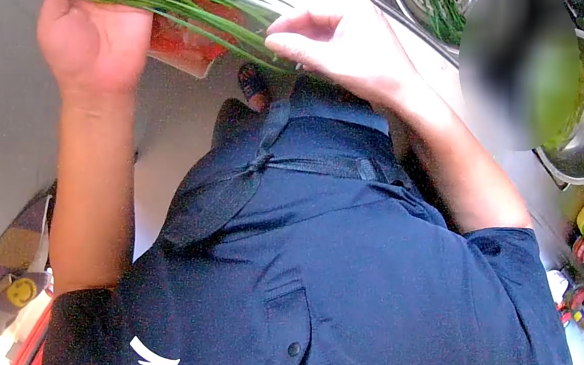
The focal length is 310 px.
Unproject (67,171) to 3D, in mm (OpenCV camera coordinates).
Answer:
(-198, -12, 226)

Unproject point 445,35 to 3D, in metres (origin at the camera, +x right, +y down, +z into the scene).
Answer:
(0.366, -0.336, 0.605)

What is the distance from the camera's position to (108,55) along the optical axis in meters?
0.201

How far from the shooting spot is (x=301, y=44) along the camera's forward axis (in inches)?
9.57

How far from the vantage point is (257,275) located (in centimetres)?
21.5

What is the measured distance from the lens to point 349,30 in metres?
0.239

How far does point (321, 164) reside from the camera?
10.88 inches

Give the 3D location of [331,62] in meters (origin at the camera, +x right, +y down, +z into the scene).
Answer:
(0.034, -0.097, 0.241)

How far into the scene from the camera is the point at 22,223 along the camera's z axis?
0.486 metres

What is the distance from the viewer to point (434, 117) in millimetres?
251

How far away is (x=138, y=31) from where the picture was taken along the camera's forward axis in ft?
0.696

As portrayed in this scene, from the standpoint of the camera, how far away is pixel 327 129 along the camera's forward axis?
0.316 meters
